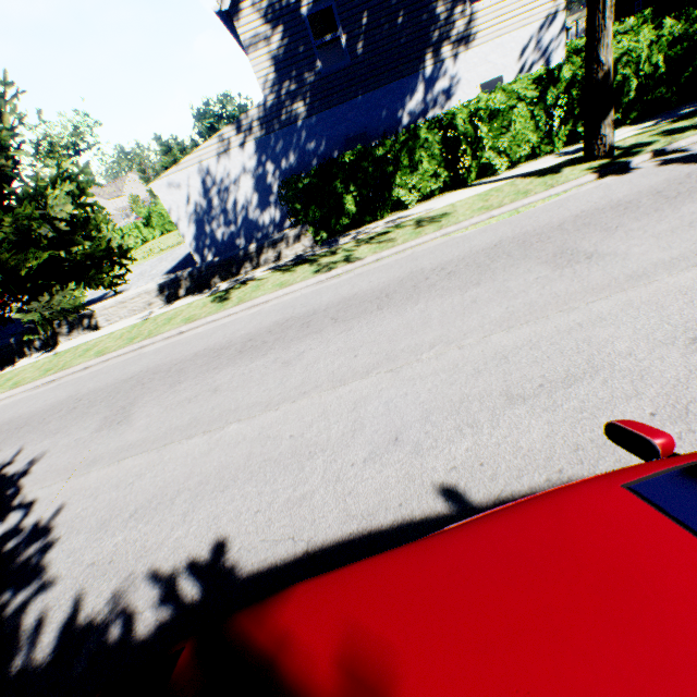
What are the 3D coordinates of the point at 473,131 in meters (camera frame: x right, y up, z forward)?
(3.72, 6.48, 10.40)

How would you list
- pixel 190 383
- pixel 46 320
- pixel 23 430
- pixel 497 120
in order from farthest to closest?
pixel 46 320 > pixel 497 120 > pixel 23 430 > pixel 190 383

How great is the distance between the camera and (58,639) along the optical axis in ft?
10.0

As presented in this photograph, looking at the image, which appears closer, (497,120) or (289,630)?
(289,630)

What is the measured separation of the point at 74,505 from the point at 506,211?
9.56 m

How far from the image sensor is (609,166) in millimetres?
7957

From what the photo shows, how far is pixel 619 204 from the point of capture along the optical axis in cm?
641

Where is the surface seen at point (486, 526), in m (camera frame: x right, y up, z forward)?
(0.44, -0.57, 1.12)

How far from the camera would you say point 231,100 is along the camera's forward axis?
178 ft

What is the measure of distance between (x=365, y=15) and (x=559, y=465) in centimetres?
1412

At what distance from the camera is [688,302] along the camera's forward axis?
12.5ft

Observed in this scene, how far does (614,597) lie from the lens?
854 mm

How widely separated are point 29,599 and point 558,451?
208 inches

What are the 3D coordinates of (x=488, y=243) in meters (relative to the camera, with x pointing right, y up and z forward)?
(2.80, 2.10, 6.96)

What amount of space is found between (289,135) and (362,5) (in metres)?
4.30

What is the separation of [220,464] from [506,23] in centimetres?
1556

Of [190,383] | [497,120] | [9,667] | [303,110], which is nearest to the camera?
[9,667]

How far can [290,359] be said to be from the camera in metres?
5.77

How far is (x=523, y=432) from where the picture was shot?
3.18 meters

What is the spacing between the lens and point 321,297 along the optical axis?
7.59m

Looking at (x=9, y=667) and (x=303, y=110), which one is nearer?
(x=9, y=667)

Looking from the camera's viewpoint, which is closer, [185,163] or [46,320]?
[46,320]

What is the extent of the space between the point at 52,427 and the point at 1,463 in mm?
878
